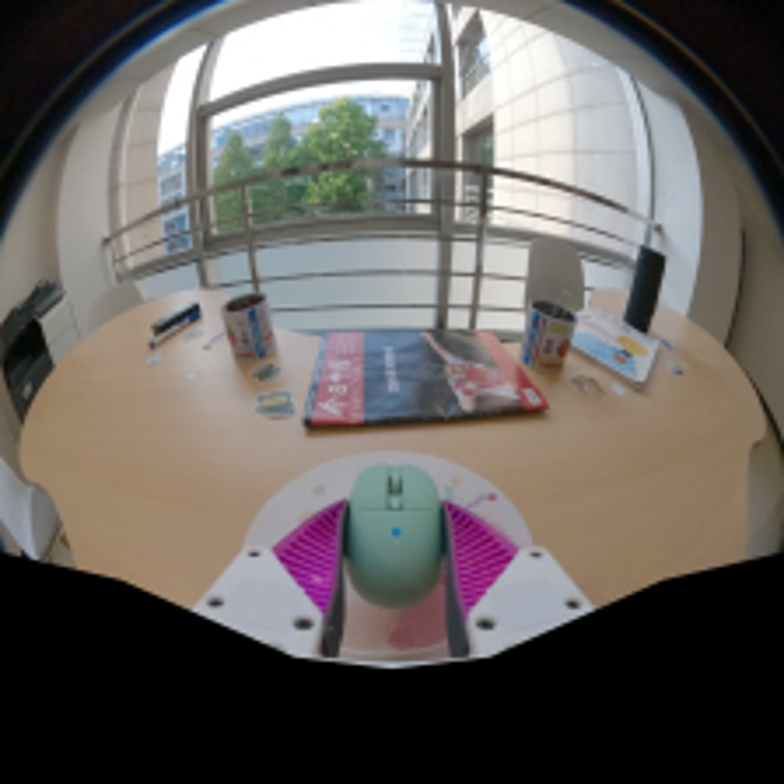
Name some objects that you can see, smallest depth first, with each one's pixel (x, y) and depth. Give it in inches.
small sticker: [281, 404], 14.0 in
printed cup: [547, 334], 14.7 in
printed cup: [246, 320], 15.3 in
red and black magazine: [407, 372], 15.5 in
small sticker: [264, 372], 16.0 in
white illustrated booklet: [603, 337], 19.3 in
white chair: [554, 267], 47.0 in

